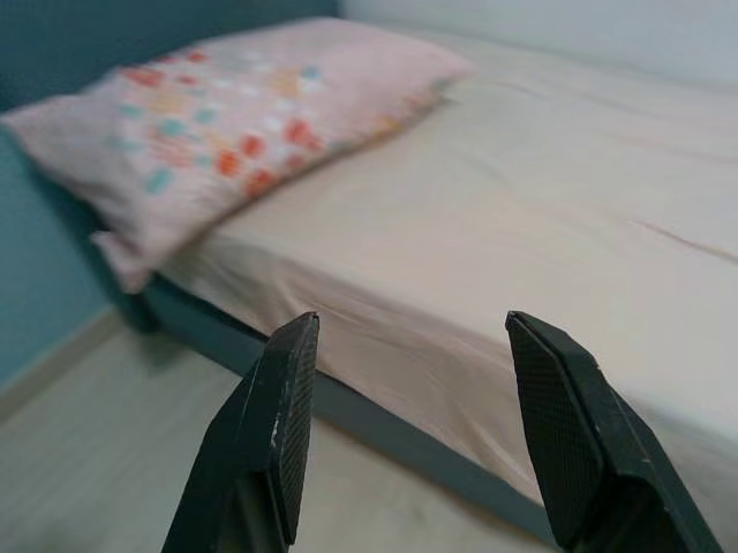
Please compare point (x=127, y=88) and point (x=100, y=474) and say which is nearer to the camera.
Point (x=127, y=88).
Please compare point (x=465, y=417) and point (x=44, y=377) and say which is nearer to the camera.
Point (x=465, y=417).
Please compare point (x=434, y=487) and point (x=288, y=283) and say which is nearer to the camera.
Point (x=288, y=283).
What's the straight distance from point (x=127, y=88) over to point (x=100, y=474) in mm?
668 millimetres.
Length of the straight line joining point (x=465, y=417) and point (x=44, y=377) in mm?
865 millimetres.
